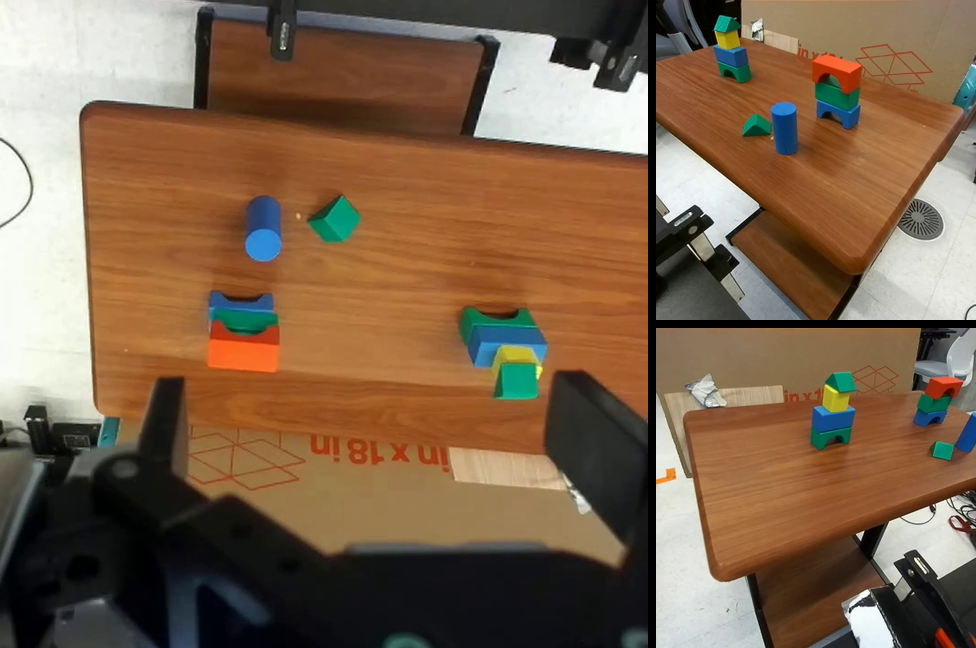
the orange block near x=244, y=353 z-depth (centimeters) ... 61.1
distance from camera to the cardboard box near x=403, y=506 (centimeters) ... 70.6
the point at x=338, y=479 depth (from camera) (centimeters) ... 72.0
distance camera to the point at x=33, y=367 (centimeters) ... 165.2
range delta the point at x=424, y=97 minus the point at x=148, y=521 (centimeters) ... 108.3
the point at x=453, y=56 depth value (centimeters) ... 114.3
